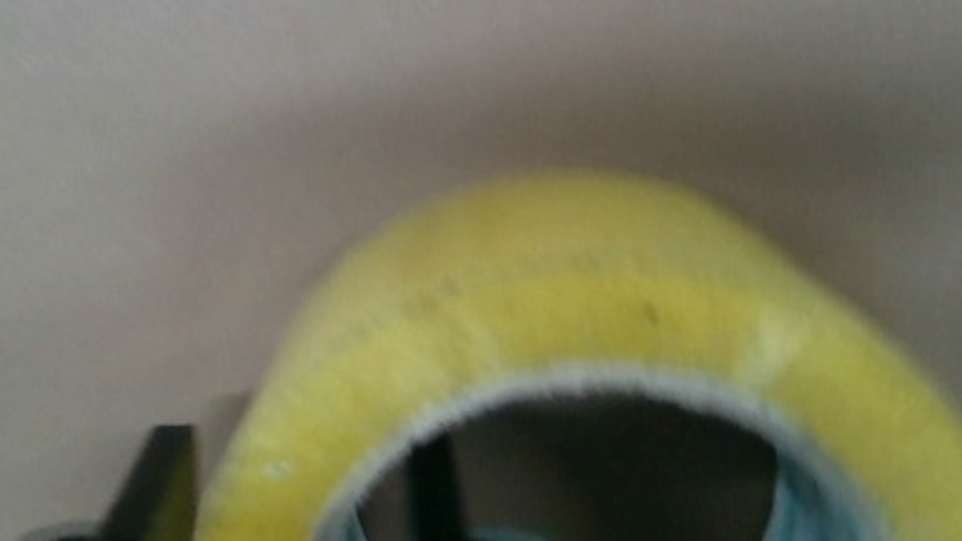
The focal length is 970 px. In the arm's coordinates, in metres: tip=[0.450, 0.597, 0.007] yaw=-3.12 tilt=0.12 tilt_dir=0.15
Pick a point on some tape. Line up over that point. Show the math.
Tape: pixel (615, 284)
Where the gripper would land: (303, 486)
Gap right in the image ≈ 0.045 m
Gap up in the image ≈ 0.048 m
Image right, in the arm's axes = (cos(yaw), sin(yaw)) = (cos(-3.12), sin(-3.12)) = (-1.000, -0.022)
Image up, in the arm's axes = (-sin(yaw), cos(yaw)) = (0.022, -1.000)
Move = gap right * image right + gap up * image up = 0.045 * (-1.000, -0.022) + 0.048 * (0.022, -1.000) = (-0.044, -0.049) m
Goal = tip + move = (0.450, 0.597) + (-0.044, -0.049) = (0.406, 0.548) m
Distance to move = sqrt((-0.044)^2 + (-0.049)^2) = 0.066 m
Lined up already (within 0.02 m)? 0.066 >= 0.02, so no
